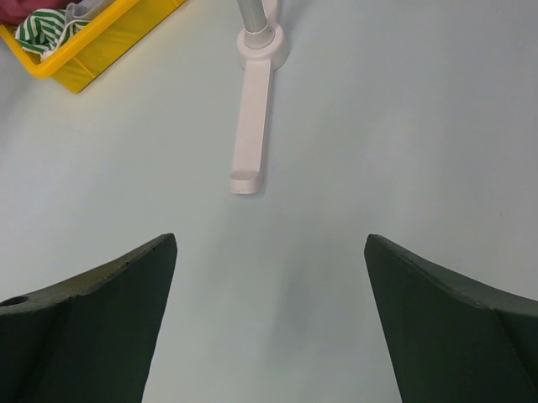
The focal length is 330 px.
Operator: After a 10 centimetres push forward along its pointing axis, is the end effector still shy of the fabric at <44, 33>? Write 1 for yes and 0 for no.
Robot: 1
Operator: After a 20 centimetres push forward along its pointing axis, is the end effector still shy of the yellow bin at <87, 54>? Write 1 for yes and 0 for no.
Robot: 1
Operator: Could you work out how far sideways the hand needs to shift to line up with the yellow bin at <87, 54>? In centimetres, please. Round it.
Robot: 23 centimetres to the left
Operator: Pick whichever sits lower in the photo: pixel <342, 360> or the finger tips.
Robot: pixel <342, 360>
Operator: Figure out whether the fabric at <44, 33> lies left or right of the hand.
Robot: left
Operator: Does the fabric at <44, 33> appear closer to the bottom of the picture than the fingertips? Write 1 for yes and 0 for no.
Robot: 0
